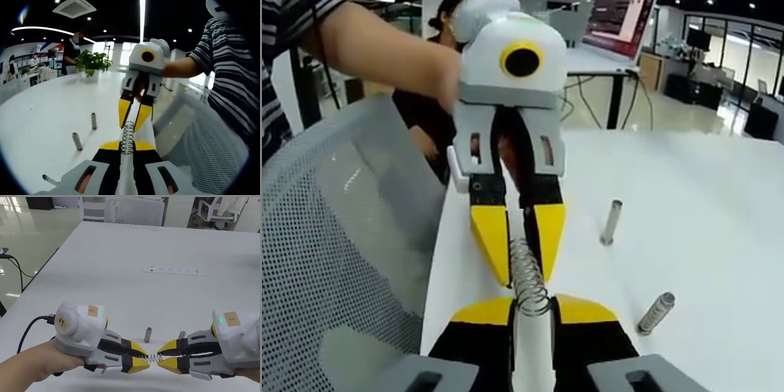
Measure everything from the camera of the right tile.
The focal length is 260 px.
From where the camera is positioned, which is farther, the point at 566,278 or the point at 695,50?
the point at 695,50

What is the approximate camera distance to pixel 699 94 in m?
3.530

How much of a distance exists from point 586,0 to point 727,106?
11.630ft

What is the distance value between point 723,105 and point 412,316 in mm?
5451

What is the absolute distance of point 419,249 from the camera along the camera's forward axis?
0.291 metres

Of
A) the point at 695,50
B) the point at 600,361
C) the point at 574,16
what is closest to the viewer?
the point at 600,361

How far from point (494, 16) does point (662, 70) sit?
15.722 ft

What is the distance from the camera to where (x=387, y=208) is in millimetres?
259

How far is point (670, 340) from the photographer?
0.187 m

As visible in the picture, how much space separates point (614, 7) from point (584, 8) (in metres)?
4.785

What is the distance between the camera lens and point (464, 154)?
16.5cm

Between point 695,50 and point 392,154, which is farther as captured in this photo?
point 695,50

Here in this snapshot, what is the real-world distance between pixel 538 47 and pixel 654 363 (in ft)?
0.539

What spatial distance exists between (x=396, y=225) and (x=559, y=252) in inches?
7.45

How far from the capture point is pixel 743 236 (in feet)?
0.946

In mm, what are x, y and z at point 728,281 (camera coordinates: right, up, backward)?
(251, -109, -229)

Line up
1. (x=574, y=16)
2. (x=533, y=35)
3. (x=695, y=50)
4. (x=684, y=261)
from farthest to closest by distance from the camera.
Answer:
1. (x=574, y=16)
2. (x=695, y=50)
3. (x=684, y=261)
4. (x=533, y=35)

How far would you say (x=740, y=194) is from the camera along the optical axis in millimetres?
376

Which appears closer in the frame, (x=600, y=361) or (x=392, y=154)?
(x=600, y=361)

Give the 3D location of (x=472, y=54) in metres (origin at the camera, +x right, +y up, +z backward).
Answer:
(-0.033, 0.091, -0.146)

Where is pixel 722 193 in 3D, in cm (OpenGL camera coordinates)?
(37.6, 0.0, -38.2)

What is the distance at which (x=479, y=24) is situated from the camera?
0.473 ft

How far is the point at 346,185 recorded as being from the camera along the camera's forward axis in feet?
0.693
